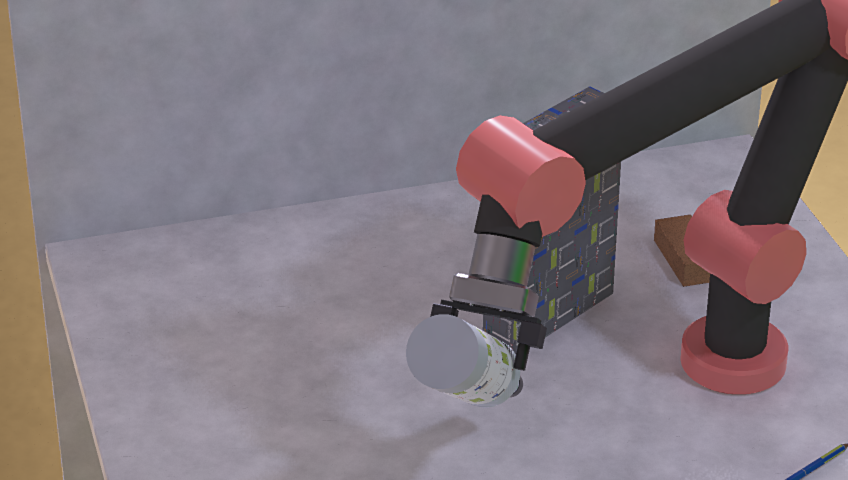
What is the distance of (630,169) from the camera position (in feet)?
9.911

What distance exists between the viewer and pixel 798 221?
2.915 metres

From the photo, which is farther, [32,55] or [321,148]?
[321,148]

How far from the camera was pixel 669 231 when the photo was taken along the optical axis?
2833 mm

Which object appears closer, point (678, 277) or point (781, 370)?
point (781, 370)

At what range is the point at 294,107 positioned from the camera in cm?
286.2

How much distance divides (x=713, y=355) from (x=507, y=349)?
0.358 meters

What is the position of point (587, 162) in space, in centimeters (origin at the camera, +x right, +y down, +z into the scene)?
(17.6, -8.3, 237.2)

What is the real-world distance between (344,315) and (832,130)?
201.7 cm

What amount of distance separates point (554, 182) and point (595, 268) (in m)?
0.392

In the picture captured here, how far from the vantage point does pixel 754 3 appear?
2979 millimetres

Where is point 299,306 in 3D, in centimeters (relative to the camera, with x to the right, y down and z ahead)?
(-15.5, 8.3, 275.3)

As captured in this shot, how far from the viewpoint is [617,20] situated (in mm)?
2931

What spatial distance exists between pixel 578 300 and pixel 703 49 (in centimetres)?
43.5

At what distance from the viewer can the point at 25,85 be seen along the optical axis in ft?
8.971

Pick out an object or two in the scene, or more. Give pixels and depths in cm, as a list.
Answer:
- bottle (462, 361): 221.5 cm

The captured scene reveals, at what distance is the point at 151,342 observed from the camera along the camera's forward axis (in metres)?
2.690

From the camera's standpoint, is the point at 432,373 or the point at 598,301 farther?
the point at 598,301
